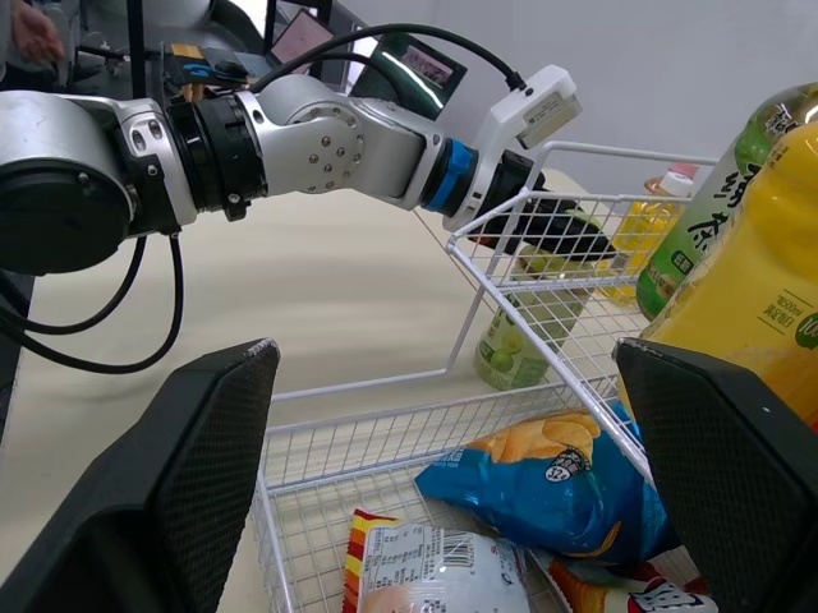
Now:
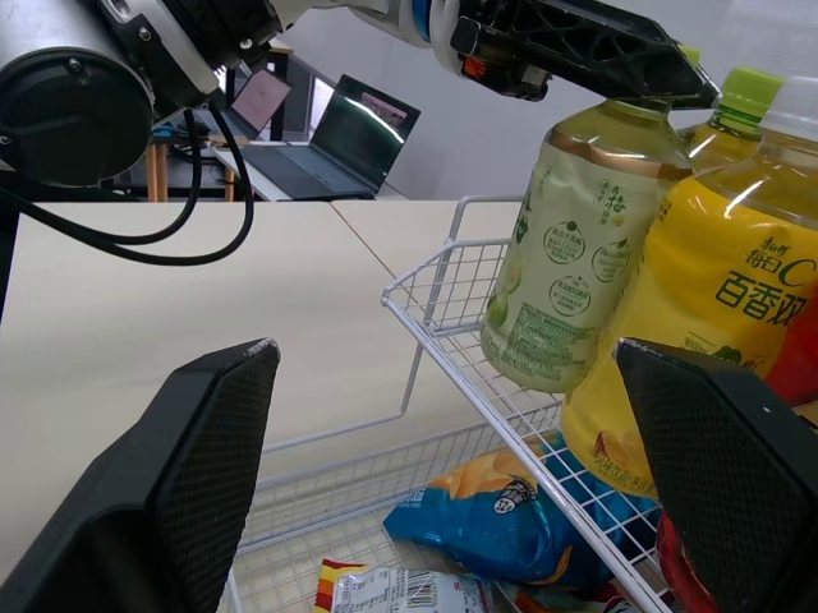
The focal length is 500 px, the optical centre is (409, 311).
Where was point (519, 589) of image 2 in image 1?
[553, 559]
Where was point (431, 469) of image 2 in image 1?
[468, 430]
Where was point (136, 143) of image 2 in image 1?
moved
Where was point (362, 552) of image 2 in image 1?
[393, 506]
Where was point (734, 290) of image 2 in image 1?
out of view
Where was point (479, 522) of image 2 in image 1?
[527, 488]
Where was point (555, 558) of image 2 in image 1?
[604, 532]
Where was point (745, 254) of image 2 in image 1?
out of view
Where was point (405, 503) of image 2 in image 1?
[441, 462]
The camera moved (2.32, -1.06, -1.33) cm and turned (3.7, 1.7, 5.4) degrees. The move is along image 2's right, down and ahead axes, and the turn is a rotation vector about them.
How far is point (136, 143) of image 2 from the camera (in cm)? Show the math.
Match in image 1: it moved, so can't triangulate
Depth: about 22.8 cm
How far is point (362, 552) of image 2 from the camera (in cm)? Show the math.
Match in image 1: (393, 506)
Lens distortion: small
With the camera's turn undone = (393, 506) rotated by (-3.7, -1.7, -5.4) degrees = (398, 546)
Parallax in x = 398 - 362 = 36 px
Pixels from centre = 398 - 409 = -11 px
Depth = (focal length * move right - pixels from centre * move ahead) / parallax = (500 * 2.32 - (-11) * (-1.33)) / 36 = (1160 - 14.63) / 36 = 1145.37 / 36 = 31.8 cm
